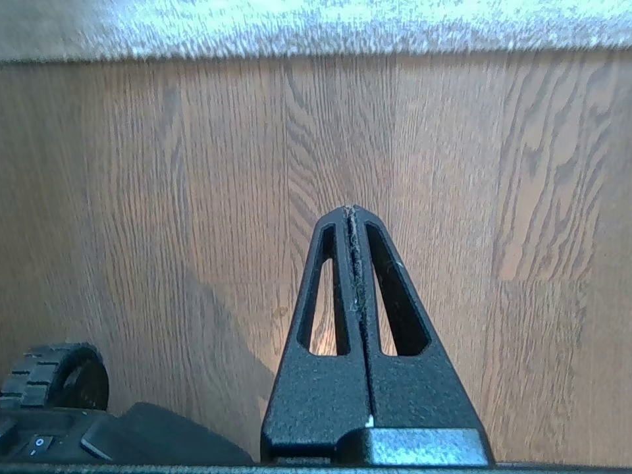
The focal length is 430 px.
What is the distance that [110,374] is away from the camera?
1.860 feet

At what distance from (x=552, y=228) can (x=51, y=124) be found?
0.61m

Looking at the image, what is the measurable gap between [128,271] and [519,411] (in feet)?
1.77

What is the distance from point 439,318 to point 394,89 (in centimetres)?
28.1

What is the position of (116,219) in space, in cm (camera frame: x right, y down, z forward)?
(-24.7, -2.1, 52.1)

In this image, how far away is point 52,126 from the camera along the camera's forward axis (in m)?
0.50

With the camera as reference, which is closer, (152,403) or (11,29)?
(11,29)

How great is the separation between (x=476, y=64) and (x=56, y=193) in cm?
51.7

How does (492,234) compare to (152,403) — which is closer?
(492,234)

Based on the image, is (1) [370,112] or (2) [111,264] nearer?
(1) [370,112]

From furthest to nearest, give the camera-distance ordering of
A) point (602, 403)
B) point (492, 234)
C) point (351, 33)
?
point (602, 403), point (492, 234), point (351, 33)

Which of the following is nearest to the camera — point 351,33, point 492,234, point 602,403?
point 351,33

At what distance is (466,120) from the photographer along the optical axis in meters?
0.48

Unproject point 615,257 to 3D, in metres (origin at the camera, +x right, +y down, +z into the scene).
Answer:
(0.364, 0.025, 0.513)

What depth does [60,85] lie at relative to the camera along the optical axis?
0.49m

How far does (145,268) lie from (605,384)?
612mm

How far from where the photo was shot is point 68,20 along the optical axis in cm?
46.1

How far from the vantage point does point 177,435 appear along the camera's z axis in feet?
1.61

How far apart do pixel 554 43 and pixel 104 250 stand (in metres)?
0.57

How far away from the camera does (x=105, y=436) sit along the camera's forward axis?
1.187 ft

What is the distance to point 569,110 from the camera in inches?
18.79

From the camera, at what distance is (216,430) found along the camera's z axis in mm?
577

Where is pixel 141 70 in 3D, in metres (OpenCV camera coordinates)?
(-0.199, -0.190, 0.480)
